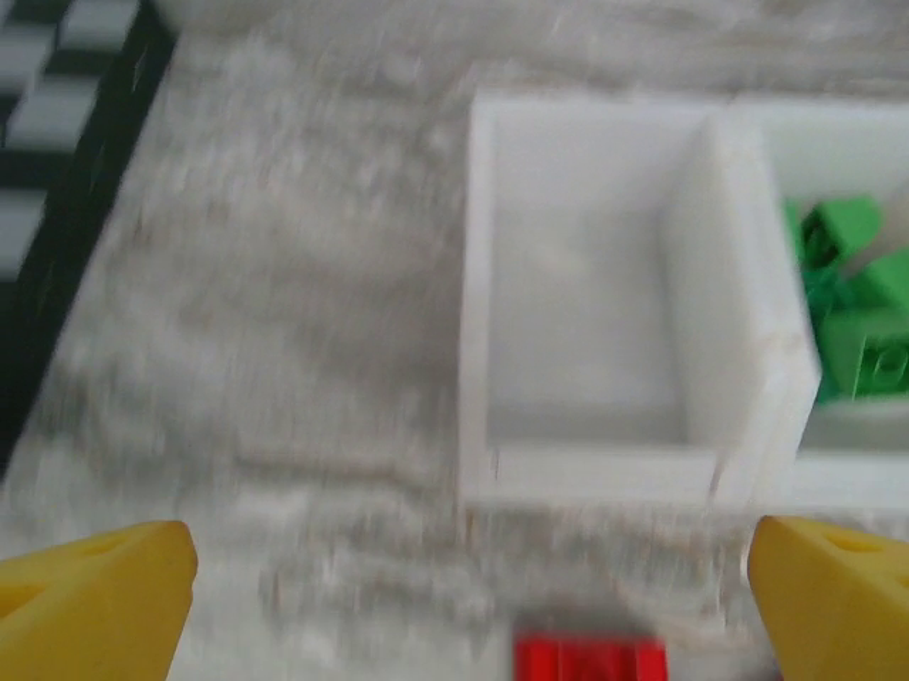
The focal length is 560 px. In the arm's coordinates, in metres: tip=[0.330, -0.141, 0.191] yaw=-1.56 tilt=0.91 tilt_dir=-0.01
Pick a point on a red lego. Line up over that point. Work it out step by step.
Red lego: at (544, 659)
Spot straight below the gripper: (459, 592)
Gap right in the picture ~ 0.034 m
Gap up in the picture ~ -0.025 m
Picture right, in the arm's axes = (cos(yaw), sin(yaw)) = (cos(-1.56), sin(-1.56)) = (0.011, -1.000)
Picture up, in the arm's axes = (-sin(yaw), cos(yaw)) = (1.000, 0.011)
Move = gap right * picture right + gap up * picture up = 0.034 * (0.011, -1.000) + (-0.025) * (1.000, 0.011) = (-0.025, -0.034) m
Target = tip + move = (0.330, -0.141) + (-0.025, -0.034) = (0.305, -0.175) m
Distance to move = sqrt((-0.025)**2 + (-0.034)**2) = 0.042 m
Lined up before the move (within 0.02 m)? 0.042 >= 0.02, so no
